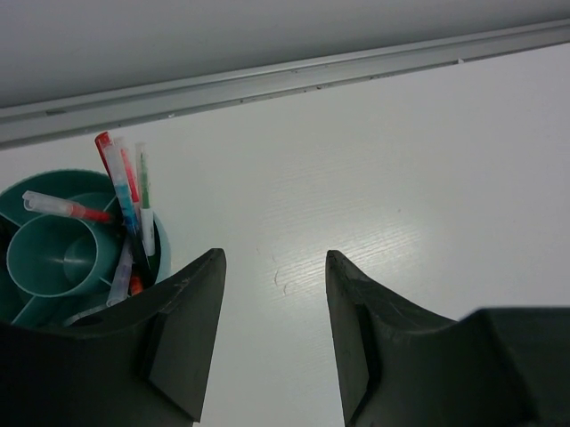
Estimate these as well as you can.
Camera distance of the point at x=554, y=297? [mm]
460 mm.
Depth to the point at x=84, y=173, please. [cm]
29.6 cm.
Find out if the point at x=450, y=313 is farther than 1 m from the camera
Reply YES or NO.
NO.
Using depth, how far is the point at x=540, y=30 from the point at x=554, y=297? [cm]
42.3 cm.
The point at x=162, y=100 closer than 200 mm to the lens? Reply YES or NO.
NO.
